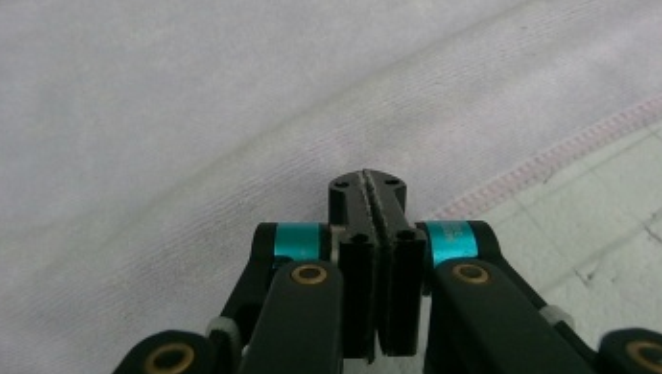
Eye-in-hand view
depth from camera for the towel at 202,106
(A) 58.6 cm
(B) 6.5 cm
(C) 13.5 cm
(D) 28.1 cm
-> (C)
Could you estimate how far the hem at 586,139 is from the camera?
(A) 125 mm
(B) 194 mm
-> (A)
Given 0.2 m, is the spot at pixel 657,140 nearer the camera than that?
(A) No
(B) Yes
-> (B)
